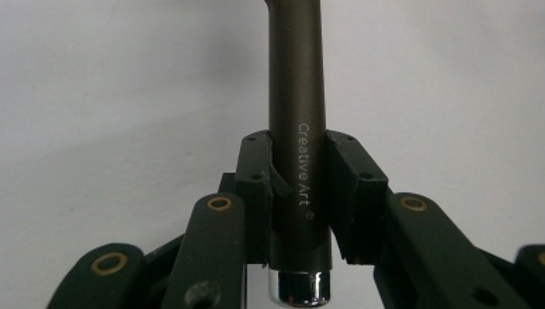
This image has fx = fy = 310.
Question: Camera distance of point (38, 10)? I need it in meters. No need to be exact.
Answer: Approximately 0.14 meters.

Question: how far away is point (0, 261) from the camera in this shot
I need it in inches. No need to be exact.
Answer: Approximately 4 inches.

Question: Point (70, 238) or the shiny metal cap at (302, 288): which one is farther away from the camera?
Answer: Point (70, 238) is the more distant one.

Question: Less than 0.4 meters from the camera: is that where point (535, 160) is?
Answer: Yes.

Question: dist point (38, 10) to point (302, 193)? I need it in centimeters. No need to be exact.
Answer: Estimated: 15 centimeters.

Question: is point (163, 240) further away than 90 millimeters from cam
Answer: Yes.

